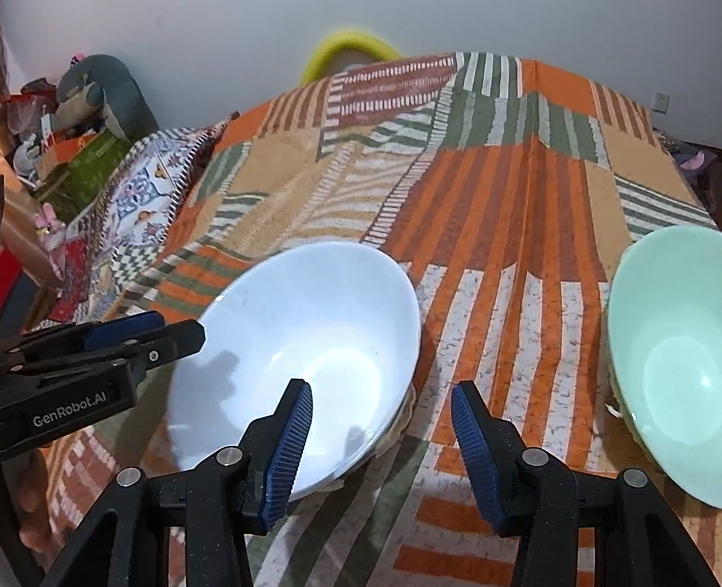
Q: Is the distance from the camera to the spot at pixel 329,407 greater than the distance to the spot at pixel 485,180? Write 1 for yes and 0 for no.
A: 0
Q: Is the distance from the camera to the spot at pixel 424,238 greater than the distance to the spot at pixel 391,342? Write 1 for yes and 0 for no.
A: 1
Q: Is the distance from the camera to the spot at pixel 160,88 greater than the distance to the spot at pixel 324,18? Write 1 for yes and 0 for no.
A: 1
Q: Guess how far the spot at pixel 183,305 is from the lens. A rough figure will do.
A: 29 cm
